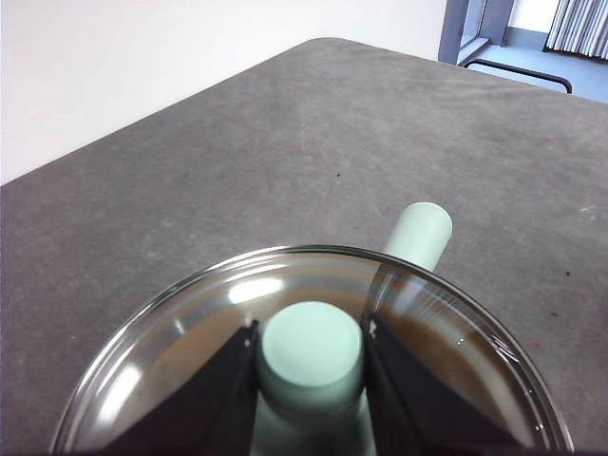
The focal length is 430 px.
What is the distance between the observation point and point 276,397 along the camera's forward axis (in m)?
0.106

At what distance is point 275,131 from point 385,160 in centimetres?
14.8

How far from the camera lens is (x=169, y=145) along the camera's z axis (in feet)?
1.747

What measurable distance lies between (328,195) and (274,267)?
28.4cm

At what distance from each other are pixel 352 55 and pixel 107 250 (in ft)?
1.768

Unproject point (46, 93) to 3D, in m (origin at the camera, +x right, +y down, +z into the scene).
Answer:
(-0.290, -0.148, 0.475)

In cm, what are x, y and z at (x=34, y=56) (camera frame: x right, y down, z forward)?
(-28.8, -17.9, 45.0)

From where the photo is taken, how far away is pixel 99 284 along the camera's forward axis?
369 millimetres

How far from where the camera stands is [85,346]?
0.325m

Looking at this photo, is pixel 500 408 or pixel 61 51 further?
pixel 61 51

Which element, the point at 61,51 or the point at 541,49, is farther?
the point at 541,49

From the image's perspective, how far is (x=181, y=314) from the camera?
171 mm

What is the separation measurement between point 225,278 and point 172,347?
33 mm

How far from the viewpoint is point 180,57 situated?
595 mm

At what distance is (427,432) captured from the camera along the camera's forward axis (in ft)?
0.232

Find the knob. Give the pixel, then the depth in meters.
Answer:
[312, 351], 0.110 meters

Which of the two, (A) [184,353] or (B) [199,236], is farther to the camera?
(B) [199,236]

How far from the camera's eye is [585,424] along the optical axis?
282 millimetres
